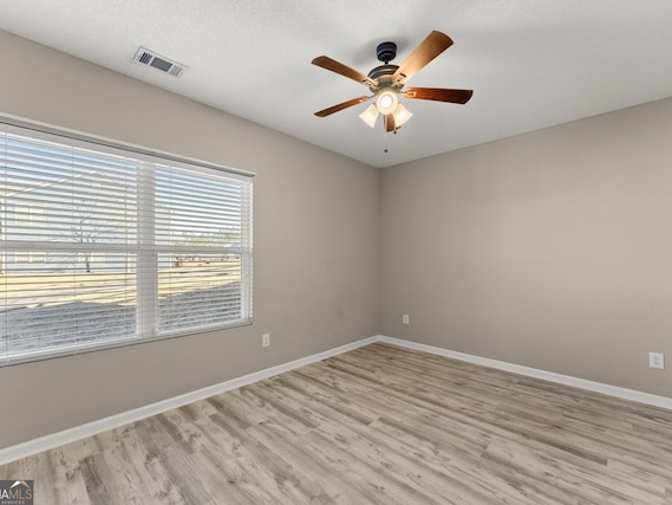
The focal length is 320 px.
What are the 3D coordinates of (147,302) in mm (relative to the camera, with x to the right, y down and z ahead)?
(-1518, 399, 2563)

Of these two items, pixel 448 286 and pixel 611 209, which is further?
pixel 448 286

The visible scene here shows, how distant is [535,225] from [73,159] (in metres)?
4.13

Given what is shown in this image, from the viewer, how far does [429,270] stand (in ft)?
14.0

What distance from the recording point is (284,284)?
3.54 metres

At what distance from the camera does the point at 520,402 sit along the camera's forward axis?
2.77 m

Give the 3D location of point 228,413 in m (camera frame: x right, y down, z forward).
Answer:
(-0.87, 1.30, 2.58)

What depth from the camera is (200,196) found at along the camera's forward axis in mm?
2902

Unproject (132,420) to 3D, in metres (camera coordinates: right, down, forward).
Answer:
(-1.54, 1.27, 2.42)

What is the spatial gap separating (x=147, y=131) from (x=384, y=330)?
378 centimetres

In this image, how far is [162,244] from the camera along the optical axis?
265 centimetres

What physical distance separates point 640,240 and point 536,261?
2.70 feet

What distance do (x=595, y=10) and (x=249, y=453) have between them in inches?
130

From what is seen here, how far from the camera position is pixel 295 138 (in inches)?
144

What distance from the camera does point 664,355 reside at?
2.70 meters

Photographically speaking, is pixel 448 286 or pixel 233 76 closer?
pixel 233 76

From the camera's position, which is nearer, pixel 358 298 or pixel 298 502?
pixel 298 502

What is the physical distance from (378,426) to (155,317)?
6.45ft

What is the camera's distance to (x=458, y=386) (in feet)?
10.2

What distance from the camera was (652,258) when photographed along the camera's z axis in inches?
108

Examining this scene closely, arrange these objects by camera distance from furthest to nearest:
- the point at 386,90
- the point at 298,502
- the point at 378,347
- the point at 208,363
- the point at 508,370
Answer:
the point at 378,347 > the point at 508,370 > the point at 208,363 > the point at 386,90 > the point at 298,502

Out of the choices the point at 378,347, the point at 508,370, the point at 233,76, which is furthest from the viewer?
the point at 378,347

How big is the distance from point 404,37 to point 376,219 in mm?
2927
